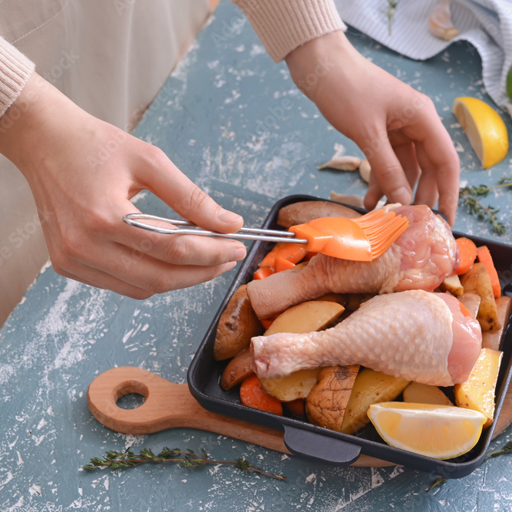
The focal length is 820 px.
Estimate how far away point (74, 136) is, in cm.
47.6
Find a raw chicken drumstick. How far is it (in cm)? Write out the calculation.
Location: (382, 341)
Edge pixels: (251, 350), (479, 334)
Size in pixels = sqrt((479 - 251)^2 + (350 - 334)^2) = 229 px
True size ≈ 14.6 cm
Distance from the camera = focal length * true size / size in pixels = 820 * 14.6 / 229 = 52.3 cm
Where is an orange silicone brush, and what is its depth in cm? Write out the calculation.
Location: (310, 232)
Edge pixels: (123, 219), (400, 235)
Size in pixels = sqrt((400 - 123)^2 + (235 - 219)^2) = 277 px
True size ≈ 18.6 cm
Distance from the camera = focal length * true size / size in pixels = 820 * 18.6 / 277 = 55.1 cm
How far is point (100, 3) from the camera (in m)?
0.670
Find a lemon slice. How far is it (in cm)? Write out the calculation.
Location: (427, 427)
Edge pixels: (368, 417), (479, 435)
Size in pixels = sqrt((479 - 368)^2 + (435 - 417)^2) = 112 px
True size ≈ 6.8 cm
Distance from the camera = focal length * true size / size in pixels = 820 * 6.8 / 112 = 49.8 cm
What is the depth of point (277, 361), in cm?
52.1
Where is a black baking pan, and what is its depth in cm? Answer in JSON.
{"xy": [368, 440], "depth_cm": 49.5}
